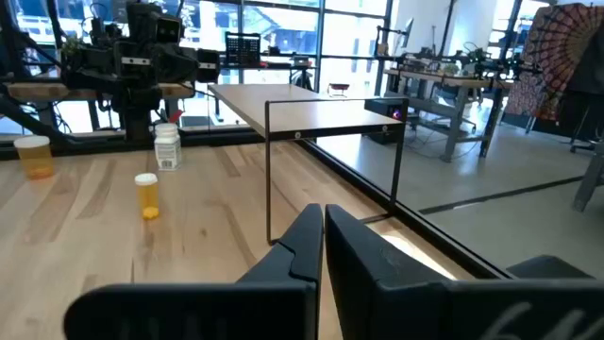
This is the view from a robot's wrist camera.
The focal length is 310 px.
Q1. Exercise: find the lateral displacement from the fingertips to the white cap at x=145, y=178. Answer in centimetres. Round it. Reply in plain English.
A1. Laterally, the white cap at x=145, y=178 lies away from the gripper tips by 22 cm left.

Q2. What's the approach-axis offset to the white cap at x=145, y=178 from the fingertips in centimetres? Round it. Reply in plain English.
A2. Looking down the gripper's axis, the fingertips are behind the white cap at x=145, y=178 by 28 cm.

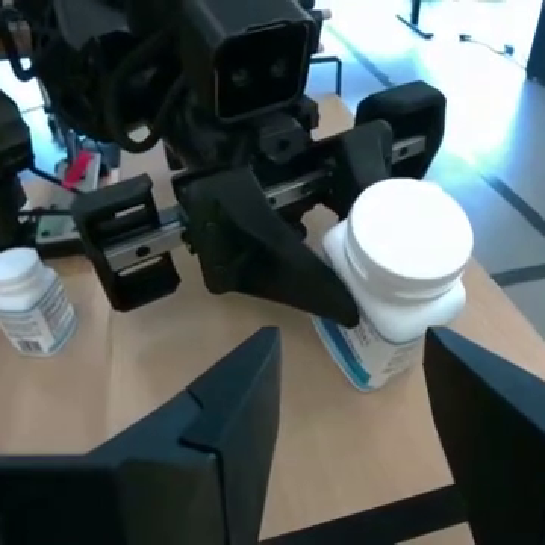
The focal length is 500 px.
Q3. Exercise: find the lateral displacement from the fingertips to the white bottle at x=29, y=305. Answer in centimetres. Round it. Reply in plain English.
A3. Laterally, the white bottle at x=29, y=305 lies away from the gripper tips by 23 cm left.

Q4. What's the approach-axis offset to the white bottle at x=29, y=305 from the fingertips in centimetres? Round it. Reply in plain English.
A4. Looking down the gripper's axis, the fingertips are behind the white bottle at x=29, y=305 by 25 cm.

